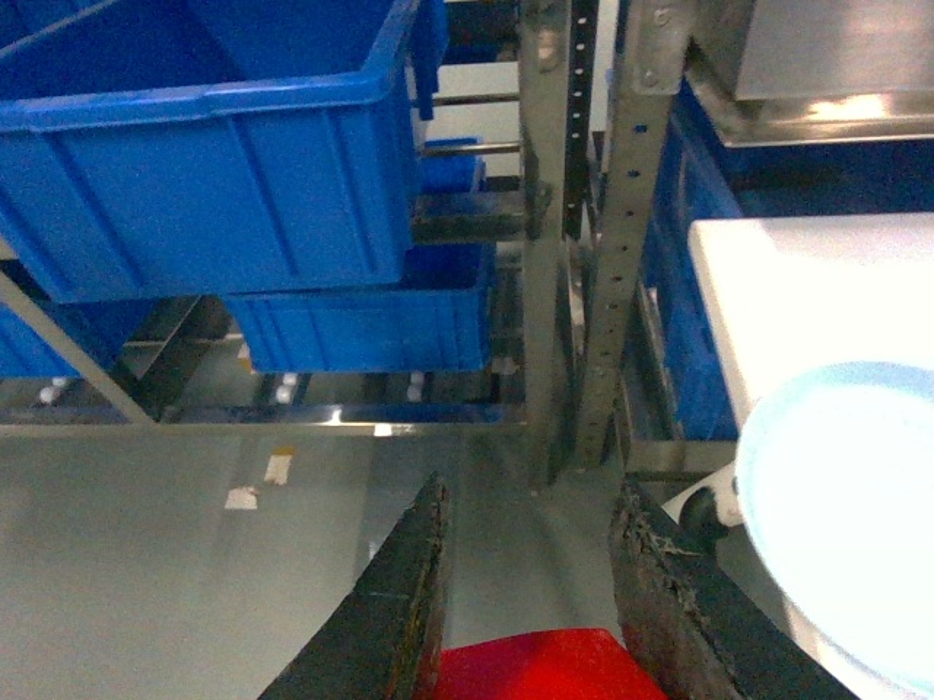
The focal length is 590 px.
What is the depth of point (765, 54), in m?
0.356
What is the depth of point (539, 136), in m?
0.522
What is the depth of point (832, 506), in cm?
32.2
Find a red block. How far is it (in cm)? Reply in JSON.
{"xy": [562, 664], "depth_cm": 8.7}
